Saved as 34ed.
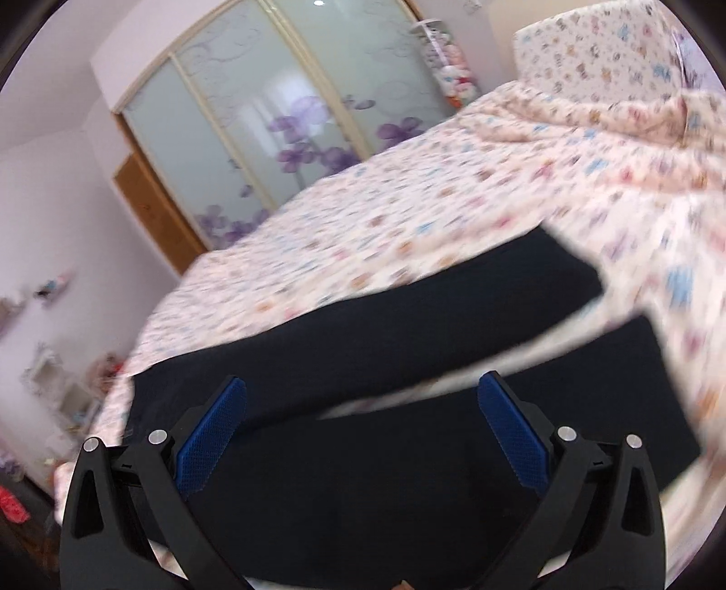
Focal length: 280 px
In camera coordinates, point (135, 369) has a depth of 68.2 centimetres.
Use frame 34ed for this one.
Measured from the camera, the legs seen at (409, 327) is 29.2 centimetres away.
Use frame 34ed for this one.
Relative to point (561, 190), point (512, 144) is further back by 23.3 centimetres.
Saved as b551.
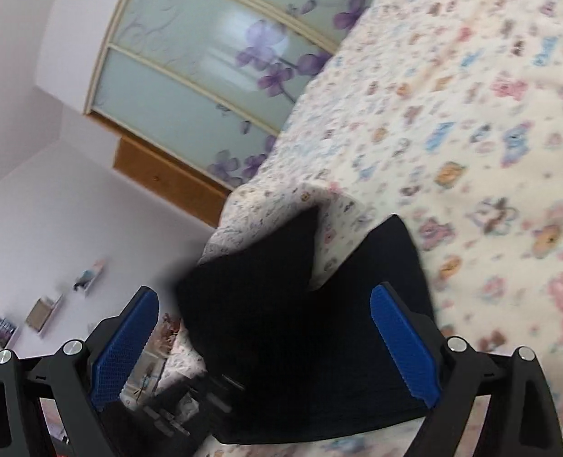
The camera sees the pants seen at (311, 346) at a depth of 28.8 centimetres.
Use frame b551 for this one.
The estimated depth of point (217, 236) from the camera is 126.4 centimetres.
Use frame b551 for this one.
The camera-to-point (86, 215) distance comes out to 267.0 centimetres.
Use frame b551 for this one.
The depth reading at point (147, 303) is 9.8 centimetres.
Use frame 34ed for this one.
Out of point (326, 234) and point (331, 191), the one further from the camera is point (331, 191).
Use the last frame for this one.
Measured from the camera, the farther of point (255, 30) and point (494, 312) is point (255, 30).
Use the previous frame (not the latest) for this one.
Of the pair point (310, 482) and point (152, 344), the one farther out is point (152, 344).
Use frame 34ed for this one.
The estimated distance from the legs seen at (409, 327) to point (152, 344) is 92.4 centimetres.
